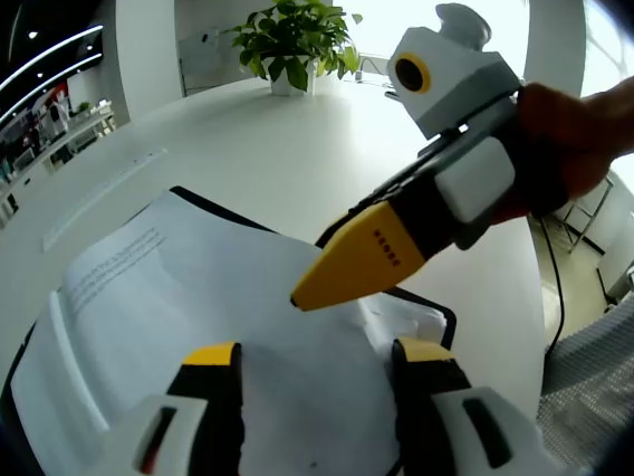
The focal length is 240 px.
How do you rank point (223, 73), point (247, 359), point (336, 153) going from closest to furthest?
point (247, 359), point (336, 153), point (223, 73)

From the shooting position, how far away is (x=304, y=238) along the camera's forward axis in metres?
0.190

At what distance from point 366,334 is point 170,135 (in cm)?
52.0

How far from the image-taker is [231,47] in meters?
1.932

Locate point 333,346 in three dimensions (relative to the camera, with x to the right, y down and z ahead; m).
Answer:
(0.009, 0.059, 0.117)

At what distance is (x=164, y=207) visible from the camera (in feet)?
0.697

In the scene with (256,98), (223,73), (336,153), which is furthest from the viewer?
(223,73)

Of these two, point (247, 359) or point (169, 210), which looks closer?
point (247, 359)

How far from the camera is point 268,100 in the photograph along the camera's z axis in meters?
0.562

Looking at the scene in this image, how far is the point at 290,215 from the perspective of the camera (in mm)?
210

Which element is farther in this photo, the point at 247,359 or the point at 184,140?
the point at 184,140

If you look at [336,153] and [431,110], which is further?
[336,153]

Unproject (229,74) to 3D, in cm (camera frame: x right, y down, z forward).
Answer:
(-106.3, -198.2, 220.6)

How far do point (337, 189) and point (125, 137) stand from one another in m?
0.648

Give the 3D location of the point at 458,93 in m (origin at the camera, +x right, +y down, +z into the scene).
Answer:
(0.075, -0.076, 0.090)

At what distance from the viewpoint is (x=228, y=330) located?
0.124m

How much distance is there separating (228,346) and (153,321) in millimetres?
69

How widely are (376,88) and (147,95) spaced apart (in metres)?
2.433

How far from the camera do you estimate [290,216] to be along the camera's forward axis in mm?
210

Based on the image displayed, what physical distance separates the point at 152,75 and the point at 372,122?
2661 millimetres

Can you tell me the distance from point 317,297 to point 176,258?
0.446 feet

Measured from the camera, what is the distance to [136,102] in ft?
5.257

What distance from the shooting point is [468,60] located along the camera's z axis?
0.072 metres
